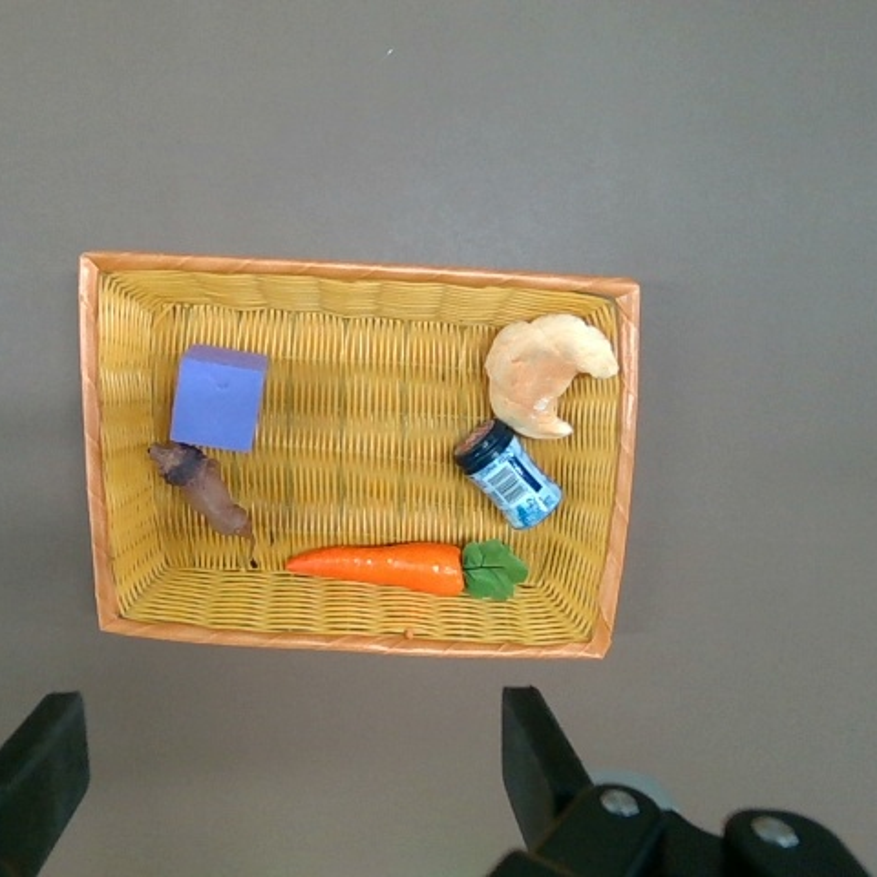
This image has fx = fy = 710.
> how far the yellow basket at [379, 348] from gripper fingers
Approximately 0.417 m
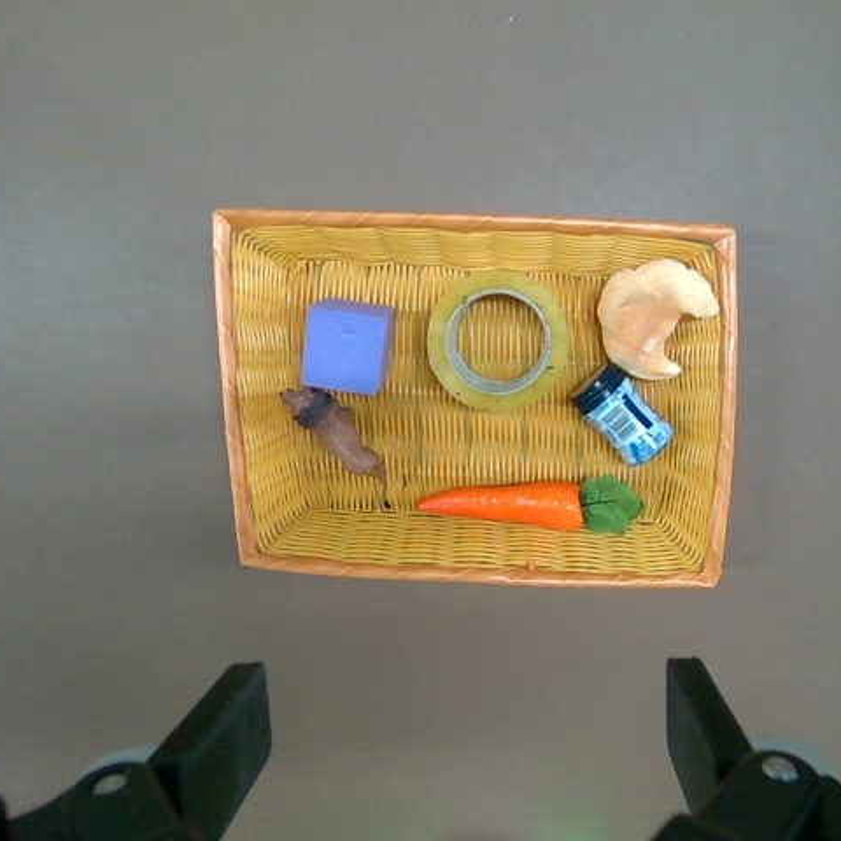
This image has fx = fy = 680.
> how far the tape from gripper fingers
Approximately 0.384 m
